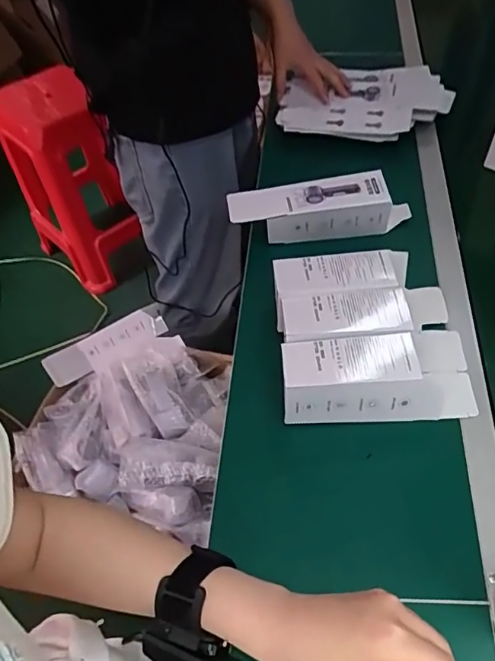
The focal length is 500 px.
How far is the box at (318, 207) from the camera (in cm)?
80.3
